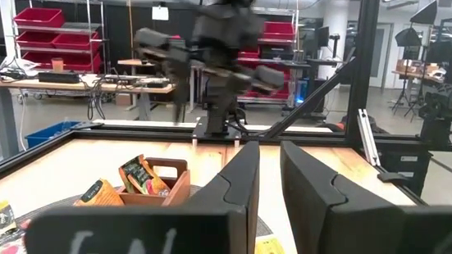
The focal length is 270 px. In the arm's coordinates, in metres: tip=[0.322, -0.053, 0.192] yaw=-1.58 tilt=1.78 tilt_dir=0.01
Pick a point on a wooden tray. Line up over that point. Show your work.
Wooden tray: at (177, 183)
Where the gripper would land: below the picture
Gap right in the picture ≈ -0.096 m
Gap up in the picture ≈ 0.245 m
Picture right, in the arm's axes = (cos(yaw), sin(yaw)) = (cos(-1.58), sin(-1.58)) = (-0.009, -1.000)
Picture up, in the arm's axes = (-sin(yaw), cos(yaw)) = (1.000, -0.009)
Move = gap right · picture right + gap up · picture up = -0.096 · (-0.009, -1.000) + 0.245 · (1.000, -0.009) = (0.246, 0.094) m
Goal = tip + move = (0.322, -0.053) + (0.246, 0.094) = (0.568, 0.041) m
Length of the move = √(0.246² + 0.094²) = 0.263 m
Lined up before the move (within 0.02 m)? 0.263 ≥ 0.02, so no
